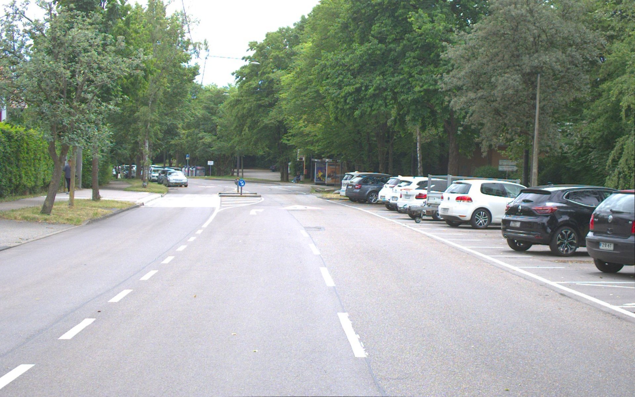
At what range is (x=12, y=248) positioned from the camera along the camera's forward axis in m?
21.7

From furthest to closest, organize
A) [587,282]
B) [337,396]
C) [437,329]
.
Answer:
[587,282], [437,329], [337,396]

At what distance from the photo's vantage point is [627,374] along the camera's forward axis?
354 inches

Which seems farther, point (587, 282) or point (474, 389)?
point (587, 282)

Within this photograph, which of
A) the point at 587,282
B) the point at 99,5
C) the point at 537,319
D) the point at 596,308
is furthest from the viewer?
the point at 99,5

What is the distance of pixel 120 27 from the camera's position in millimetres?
37855

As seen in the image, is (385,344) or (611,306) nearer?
(385,344)

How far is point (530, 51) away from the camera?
1660 inches

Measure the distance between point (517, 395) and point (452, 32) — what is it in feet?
147

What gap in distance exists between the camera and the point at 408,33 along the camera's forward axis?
203 feet

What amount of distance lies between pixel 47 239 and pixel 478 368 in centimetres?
1729

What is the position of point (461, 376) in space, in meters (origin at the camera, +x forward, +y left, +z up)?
(8.82, -1.13, -1.41)

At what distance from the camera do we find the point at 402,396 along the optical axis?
8085 millimetres

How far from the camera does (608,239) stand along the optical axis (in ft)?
59.9

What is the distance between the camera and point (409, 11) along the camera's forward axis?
5383cm

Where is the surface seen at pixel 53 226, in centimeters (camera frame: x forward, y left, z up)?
(2885, 667, -82)

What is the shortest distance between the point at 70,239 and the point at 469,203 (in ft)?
43.3

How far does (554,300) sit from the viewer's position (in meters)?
14.4

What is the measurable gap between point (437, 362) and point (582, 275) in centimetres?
963

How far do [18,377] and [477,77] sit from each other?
3598 centimetres

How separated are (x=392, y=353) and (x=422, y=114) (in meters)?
43.9

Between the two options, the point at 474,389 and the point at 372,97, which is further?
the point at 372,97

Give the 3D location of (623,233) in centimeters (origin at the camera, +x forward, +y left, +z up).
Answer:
(1800, -490, -61)
